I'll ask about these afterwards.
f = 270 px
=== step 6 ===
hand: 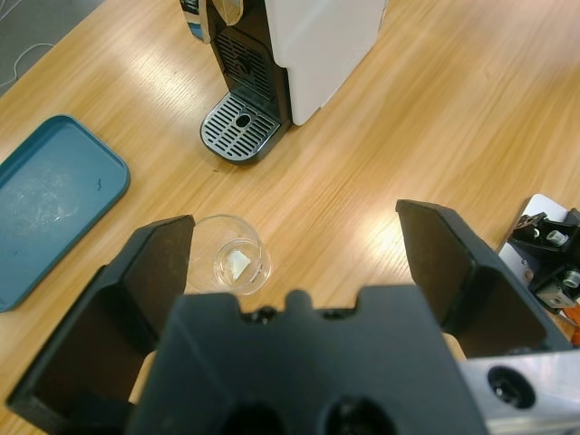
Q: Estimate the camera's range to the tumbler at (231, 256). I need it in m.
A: 0.315
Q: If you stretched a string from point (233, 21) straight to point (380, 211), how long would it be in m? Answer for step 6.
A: 0.232
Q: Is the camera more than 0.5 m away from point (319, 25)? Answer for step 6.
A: no
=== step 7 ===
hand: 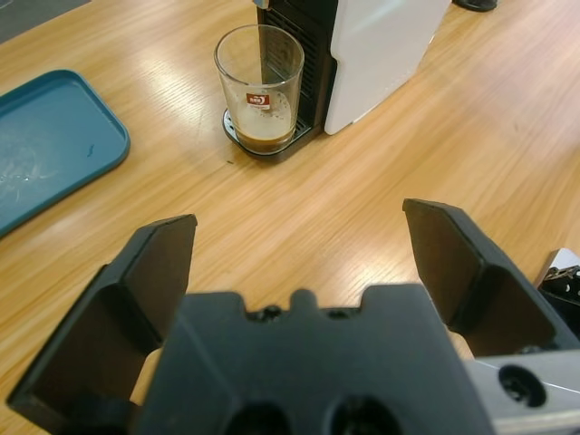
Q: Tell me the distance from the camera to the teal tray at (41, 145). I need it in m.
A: 0.292
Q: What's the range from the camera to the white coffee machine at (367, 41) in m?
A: 0.233
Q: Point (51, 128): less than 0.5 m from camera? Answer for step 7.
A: yes
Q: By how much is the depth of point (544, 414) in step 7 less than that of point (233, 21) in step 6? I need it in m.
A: 0.169
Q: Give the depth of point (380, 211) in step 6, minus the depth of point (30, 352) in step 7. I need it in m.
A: 0.098
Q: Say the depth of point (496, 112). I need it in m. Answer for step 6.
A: 0.342
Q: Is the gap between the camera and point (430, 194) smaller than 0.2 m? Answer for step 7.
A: no
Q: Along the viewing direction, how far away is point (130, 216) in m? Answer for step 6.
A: 0.335
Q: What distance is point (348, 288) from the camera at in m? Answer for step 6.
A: 0.300
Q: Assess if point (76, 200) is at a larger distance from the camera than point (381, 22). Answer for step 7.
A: yes
